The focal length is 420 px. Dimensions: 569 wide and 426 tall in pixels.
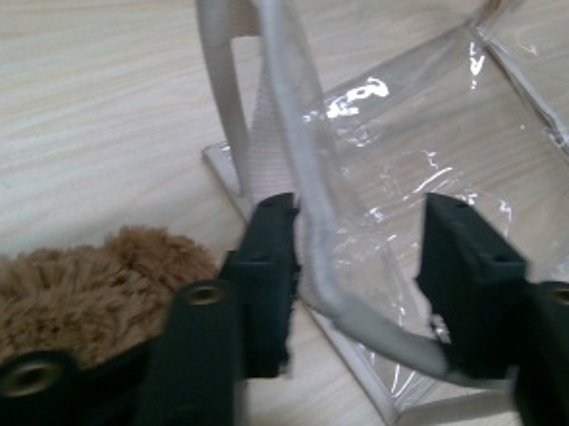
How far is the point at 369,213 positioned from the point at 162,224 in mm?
129

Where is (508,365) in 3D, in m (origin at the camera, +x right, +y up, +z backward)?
(0.042, -0.029, -0.075)

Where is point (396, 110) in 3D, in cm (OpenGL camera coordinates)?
(8.2, 7.4, -29.7)

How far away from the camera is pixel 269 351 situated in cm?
7.7

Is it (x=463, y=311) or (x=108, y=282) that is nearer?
(x=463, y=311)

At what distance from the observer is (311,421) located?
0.793ft

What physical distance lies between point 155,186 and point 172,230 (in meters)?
0.029

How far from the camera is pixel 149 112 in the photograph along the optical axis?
0.266 m

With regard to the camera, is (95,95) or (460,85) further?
(460,85)

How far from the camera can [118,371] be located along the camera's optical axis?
0.068m

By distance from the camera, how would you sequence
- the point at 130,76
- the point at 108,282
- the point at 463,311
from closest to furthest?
the point at 463,311 → the point at 108,282 → the point at 130,76

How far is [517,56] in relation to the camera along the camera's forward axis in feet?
1.083

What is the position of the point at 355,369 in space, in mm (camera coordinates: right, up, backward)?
(43, -95, -251)

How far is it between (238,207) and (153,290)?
0.342ft

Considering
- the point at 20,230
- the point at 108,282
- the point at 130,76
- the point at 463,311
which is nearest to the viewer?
the point at 463,311

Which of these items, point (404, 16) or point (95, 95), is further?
point (404, 16)

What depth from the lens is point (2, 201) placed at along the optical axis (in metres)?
0.240

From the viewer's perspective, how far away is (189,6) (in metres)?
0.287

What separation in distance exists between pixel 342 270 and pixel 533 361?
0.207m

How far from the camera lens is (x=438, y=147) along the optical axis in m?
0.297

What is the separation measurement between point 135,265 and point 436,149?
0.727 ft

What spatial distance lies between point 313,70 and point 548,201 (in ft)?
0.672

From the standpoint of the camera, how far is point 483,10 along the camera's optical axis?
1.096ft
